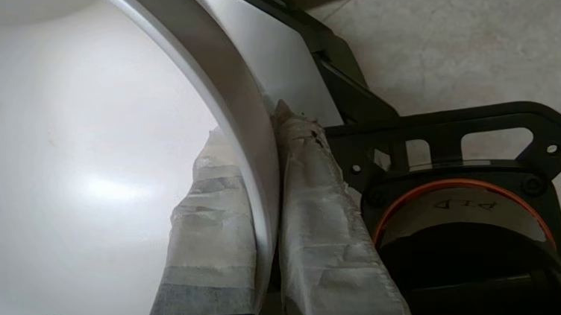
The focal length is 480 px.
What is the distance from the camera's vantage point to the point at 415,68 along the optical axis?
27.02 inches

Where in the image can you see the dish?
(4,129)

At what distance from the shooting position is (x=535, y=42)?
2.104 ft

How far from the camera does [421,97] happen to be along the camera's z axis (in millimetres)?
704

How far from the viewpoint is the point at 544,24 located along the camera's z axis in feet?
2.069

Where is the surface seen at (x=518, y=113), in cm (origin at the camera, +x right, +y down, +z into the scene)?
(12.8, -2.4, 27.6)

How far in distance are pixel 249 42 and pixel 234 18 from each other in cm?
2.7

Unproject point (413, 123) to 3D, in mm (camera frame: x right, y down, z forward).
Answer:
(76, -20, 287)

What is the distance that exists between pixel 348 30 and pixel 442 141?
43.1 centimetres

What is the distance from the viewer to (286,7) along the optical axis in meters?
0.486

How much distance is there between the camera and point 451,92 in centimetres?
69.3

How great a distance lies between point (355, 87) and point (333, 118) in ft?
0.127

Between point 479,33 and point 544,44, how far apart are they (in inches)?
3.08

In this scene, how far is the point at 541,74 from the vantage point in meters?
0.659

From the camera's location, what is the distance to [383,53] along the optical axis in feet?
2.252
